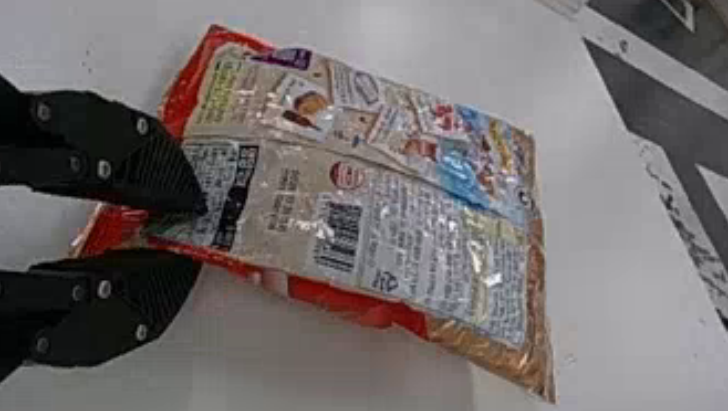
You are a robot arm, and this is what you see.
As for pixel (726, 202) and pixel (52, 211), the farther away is pixel (726, 202).
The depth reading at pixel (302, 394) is 8.0 inches.
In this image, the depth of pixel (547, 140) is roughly 17.9 inches.
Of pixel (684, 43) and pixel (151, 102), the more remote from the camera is pixel (684, 43).
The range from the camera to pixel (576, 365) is 11.8 inches.
